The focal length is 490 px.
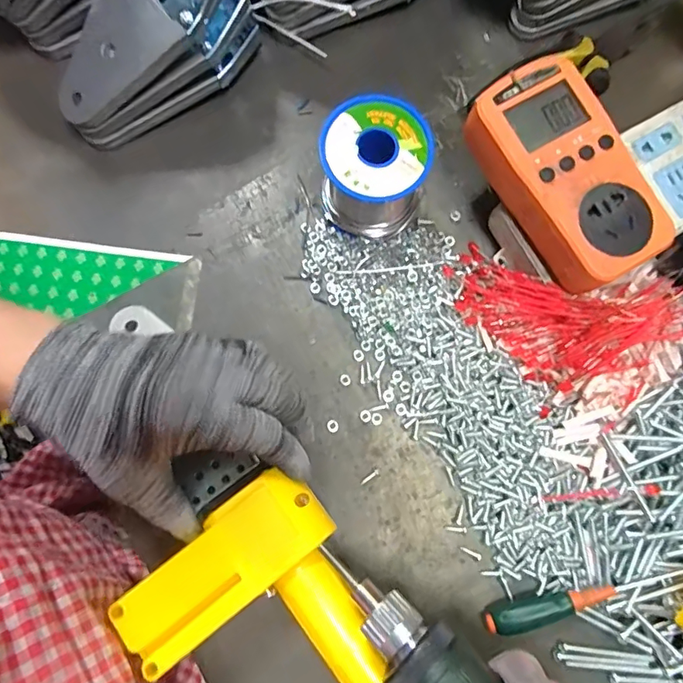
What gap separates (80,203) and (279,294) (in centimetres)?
15.7

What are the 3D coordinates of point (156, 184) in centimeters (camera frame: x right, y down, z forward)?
(-13.1, -11.0, 34.9)

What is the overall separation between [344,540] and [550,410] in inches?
6.11

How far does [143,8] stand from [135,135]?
82 mm

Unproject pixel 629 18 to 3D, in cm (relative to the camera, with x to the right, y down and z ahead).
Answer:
(21.9, -24.5, 37.4)

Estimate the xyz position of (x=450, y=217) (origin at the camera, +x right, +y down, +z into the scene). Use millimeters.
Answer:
(76, -86, 342)

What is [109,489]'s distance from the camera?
0.239m

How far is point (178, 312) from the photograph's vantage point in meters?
0.328

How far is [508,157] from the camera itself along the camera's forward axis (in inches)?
10.68

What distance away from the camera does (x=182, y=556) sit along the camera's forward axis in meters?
0.252

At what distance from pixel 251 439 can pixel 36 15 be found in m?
0.323

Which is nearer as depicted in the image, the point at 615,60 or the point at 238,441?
the point at 238,441

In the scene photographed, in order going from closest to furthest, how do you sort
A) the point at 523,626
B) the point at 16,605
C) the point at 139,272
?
the point at 16,605 → the point at 523,626 → the point at 139,272

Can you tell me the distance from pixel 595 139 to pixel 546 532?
0.766 feet

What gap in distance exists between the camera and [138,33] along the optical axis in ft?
0.980

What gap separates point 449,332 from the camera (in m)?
0.320

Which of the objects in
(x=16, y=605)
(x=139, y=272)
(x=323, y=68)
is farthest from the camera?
(x=323, y=68)

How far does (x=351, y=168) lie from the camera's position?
28.4cm

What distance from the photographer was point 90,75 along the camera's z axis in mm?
312

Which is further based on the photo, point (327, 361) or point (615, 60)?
point (615, 60)

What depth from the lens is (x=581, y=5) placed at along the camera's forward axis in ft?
1.177

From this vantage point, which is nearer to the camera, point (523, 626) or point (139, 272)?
point (523, 626)

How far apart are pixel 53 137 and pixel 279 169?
160 millimetres
